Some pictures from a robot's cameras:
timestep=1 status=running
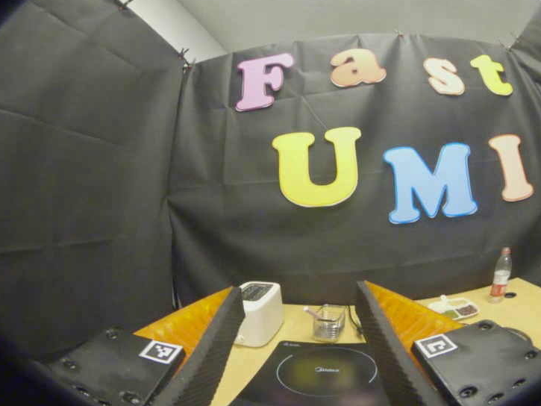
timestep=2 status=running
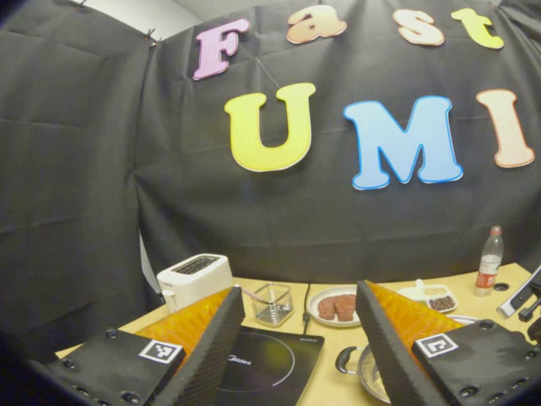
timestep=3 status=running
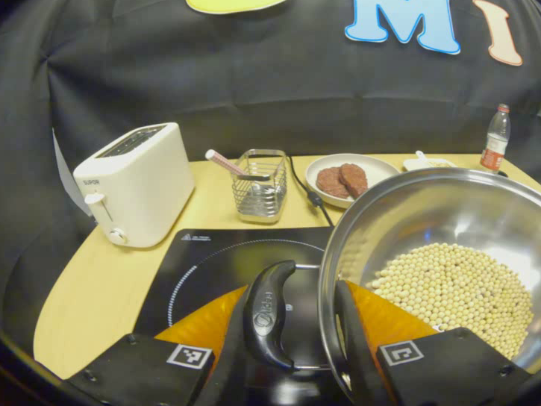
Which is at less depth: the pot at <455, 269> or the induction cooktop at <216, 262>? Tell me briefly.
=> It looks like the pot is nearer.
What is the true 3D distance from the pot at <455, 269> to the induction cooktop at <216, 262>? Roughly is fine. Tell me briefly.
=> Looks like 28cm.
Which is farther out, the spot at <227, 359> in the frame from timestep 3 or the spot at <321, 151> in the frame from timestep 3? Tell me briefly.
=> The spot at <321, 151> in the frame from timestep 3 sits farther back.
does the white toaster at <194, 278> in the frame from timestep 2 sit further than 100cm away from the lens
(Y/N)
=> N
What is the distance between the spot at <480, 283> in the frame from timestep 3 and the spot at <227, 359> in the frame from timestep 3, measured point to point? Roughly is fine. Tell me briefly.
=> Best guess: 25cm.
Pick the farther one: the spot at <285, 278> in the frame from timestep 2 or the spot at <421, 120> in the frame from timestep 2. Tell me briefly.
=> The farther one is the spot at <285, 278> in the frame from timestep 2.
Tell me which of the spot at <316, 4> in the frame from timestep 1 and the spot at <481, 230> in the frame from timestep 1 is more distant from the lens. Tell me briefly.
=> The more distant is the spot at <316, 4> in the frame from timestep 1.
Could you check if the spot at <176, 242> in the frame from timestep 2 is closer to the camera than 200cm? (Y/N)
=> Y
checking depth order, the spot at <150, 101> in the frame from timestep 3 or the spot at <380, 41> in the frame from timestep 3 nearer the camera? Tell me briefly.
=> Closer: the spot at <380, 41> in the frame from timestep 3
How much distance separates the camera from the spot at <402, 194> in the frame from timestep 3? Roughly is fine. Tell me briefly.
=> Estimated at 21cm.
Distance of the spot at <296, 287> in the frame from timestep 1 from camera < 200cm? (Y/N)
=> Y
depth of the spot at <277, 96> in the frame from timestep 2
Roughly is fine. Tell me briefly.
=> The depth is 78cm.
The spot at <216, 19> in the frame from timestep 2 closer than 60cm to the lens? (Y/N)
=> N
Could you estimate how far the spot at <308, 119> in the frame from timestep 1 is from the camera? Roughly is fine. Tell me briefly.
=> 94cm from the camera.
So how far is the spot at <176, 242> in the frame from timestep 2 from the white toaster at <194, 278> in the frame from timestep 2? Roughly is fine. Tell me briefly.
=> Around 47cm, point to point.
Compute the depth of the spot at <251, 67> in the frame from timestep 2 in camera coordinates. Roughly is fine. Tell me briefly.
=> Depth: 82cm.
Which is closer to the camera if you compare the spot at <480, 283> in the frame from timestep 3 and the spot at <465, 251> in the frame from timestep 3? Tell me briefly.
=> It looks like the spot at <480, 283> in the frame from timestep 3 is nearer.
